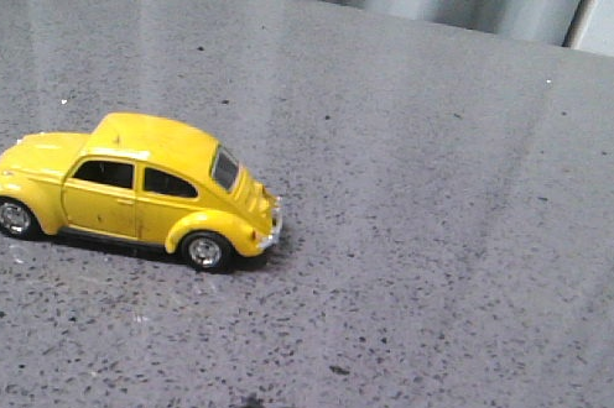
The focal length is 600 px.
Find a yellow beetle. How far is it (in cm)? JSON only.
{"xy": [149, 179], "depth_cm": 20.4}
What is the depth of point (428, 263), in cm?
24.9
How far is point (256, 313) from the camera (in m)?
0.21
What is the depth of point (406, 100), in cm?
39.8
